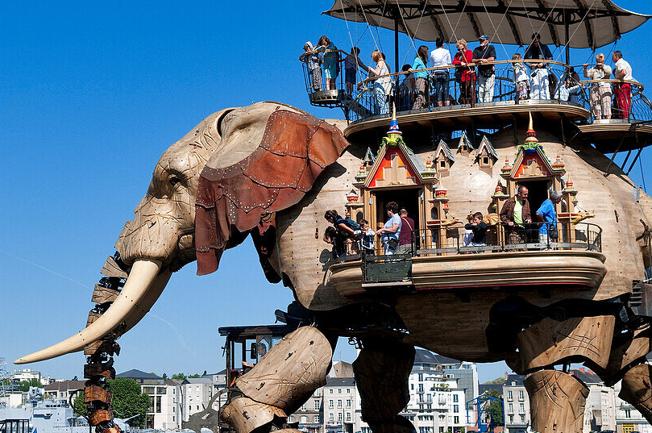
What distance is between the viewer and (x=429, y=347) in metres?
17.2

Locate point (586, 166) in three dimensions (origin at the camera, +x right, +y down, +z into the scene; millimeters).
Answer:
(4275, -821, 17277)

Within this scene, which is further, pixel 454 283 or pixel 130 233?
pixel 130 233

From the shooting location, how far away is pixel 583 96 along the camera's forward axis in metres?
18.4

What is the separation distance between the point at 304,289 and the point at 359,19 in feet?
17.9

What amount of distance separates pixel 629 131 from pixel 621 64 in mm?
1667

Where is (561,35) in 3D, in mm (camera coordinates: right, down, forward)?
(4584, -3535, 20483)

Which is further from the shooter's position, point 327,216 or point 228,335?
point 228,335

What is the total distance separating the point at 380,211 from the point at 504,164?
220 cm

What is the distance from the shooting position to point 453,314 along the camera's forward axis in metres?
16.6

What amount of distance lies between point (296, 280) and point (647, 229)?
19.8 feet

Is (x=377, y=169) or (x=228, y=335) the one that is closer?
(x=377, y=169)

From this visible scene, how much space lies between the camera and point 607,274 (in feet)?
53.8

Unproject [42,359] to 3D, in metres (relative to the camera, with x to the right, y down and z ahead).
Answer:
(-4.96, 2.50, 18.08)

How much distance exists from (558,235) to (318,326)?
422 centimetres

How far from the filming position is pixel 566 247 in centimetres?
1588

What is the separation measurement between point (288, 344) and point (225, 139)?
4.23m

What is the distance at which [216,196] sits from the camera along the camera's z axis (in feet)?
58.8

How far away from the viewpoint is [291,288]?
59.1ft

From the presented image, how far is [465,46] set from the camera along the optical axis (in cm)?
1825

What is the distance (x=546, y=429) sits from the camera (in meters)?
15.8
